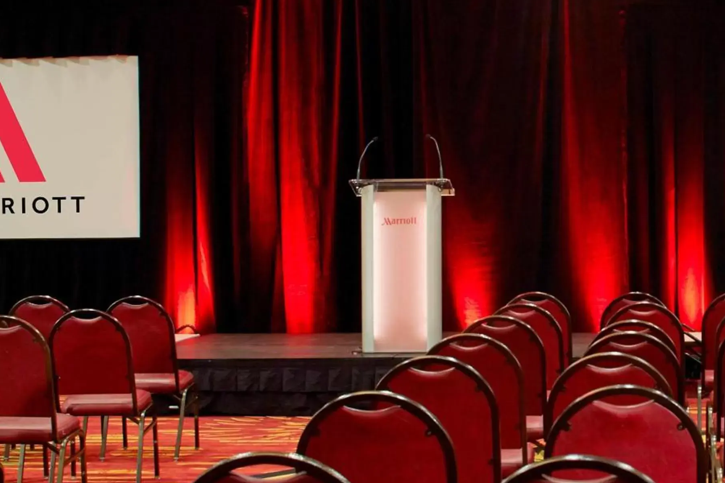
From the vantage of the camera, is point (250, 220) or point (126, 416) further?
point (250, 220)

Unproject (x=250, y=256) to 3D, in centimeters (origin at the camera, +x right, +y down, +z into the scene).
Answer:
(-113, 16, 1206)

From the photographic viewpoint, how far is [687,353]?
34.1 ft

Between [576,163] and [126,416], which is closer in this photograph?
[126,416]

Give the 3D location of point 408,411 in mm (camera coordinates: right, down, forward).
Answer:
(135, 503, 3496)

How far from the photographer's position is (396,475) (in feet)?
11.7

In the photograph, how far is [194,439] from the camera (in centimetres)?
861

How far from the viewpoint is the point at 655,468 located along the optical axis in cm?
353

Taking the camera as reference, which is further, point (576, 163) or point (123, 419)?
point (576, 163)

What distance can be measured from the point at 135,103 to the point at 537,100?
13.4 feet

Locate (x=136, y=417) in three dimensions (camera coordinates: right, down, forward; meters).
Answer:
(-1.27, 0.99, 6.76)

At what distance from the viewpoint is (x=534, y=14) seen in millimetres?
11881

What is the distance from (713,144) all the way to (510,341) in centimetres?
667

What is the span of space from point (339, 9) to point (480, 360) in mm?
7328

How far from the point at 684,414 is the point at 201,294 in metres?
8.97

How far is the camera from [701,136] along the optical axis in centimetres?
1181

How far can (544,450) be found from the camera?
3673 mm

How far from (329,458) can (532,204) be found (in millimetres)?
8560

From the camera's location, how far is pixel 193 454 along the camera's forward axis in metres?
7.96

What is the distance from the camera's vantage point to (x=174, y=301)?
39.9 feet

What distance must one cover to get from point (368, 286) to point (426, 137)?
10.3ft
